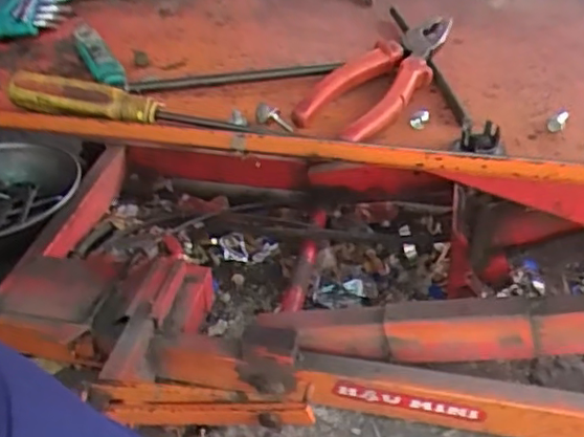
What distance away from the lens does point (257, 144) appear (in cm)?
44.4

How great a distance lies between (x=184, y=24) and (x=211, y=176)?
0.481 m

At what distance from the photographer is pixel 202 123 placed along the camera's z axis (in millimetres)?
456

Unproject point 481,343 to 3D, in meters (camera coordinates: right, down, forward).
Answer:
(0.202, 0.133, 0.696)

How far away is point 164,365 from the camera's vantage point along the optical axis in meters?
0.771

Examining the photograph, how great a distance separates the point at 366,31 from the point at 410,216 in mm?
513

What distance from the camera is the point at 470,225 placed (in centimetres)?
78.0

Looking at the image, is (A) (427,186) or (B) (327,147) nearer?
(B) (327,147)

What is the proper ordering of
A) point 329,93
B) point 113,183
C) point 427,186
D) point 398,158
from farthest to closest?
point 113,183 > point 427,186 > point 329,93 > point 398,158

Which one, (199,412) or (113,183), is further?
(113,183)

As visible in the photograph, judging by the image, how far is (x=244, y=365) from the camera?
0.747m

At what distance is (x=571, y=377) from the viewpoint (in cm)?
80.9

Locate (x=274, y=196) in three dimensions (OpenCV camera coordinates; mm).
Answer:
(-28, -36, 1060)

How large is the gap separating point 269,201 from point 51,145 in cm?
37.3

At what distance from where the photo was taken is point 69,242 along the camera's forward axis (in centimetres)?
94.0

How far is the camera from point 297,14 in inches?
24.60

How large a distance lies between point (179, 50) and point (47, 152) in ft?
1.869

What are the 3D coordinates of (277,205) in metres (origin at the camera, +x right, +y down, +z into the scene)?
(-0.022, -0.020, 1.030)

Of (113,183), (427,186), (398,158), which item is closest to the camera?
(398,158)

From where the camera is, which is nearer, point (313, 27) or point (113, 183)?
point (313, 27)

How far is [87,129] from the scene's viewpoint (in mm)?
466

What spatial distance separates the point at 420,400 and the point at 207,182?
533mm

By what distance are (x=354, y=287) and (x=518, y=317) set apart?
287 mm
